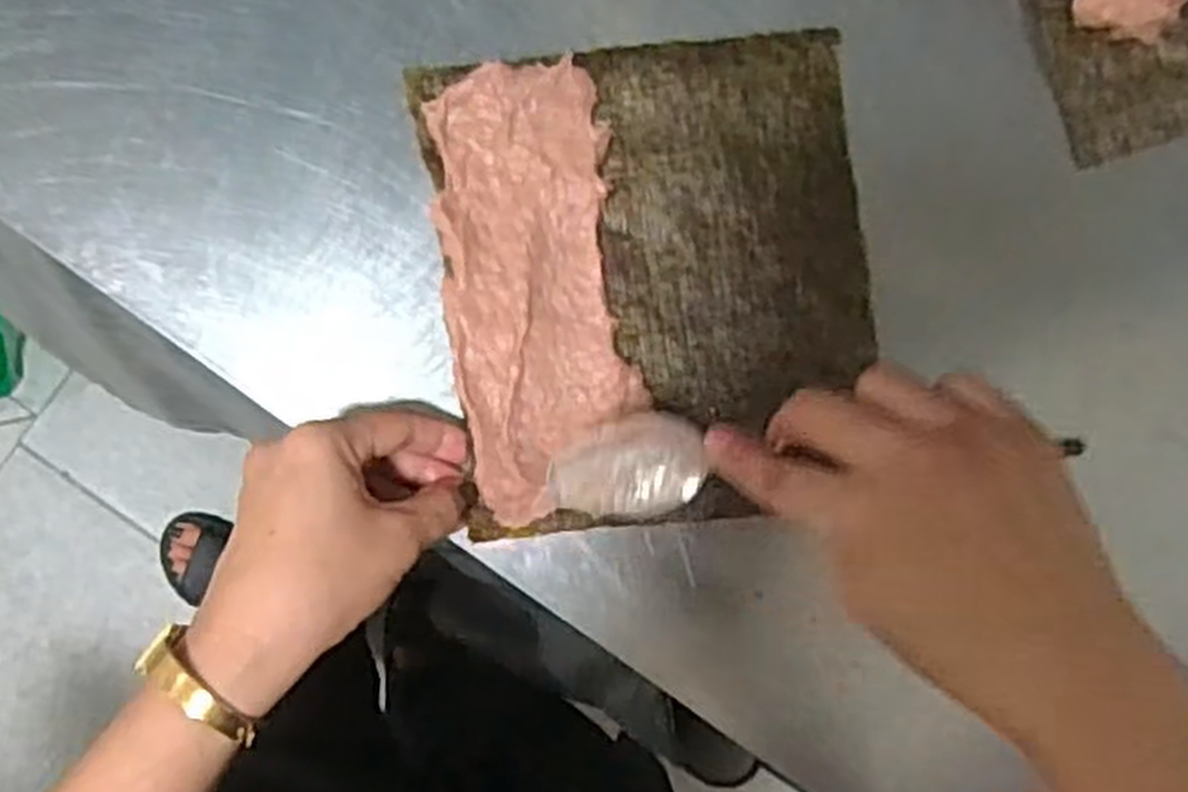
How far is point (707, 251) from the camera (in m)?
0.43
